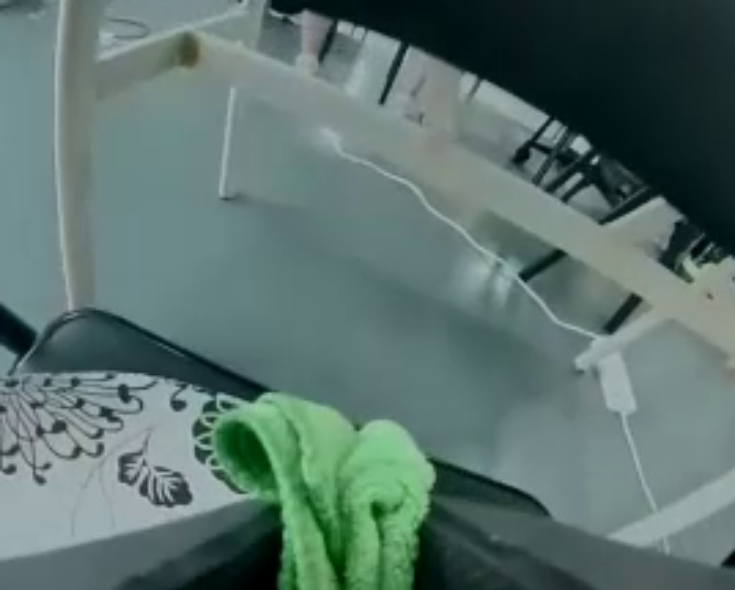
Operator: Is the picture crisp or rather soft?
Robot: Rather soft and blurry.
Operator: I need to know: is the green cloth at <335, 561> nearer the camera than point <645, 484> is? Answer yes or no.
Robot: Yes
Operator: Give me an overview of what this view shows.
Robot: A fuzzy bright green cloth is at the bottom of the view, beside a white surface with a dark floral pattern. Behind it are pale wooden bars and legs, a large black shape at the upper right, and a white cable running across a grey floor. More legs and dark furniture parts are visible in the background.
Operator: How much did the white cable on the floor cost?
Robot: Can't tell from the photo.
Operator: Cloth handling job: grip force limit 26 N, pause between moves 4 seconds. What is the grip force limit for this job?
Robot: 26 N.
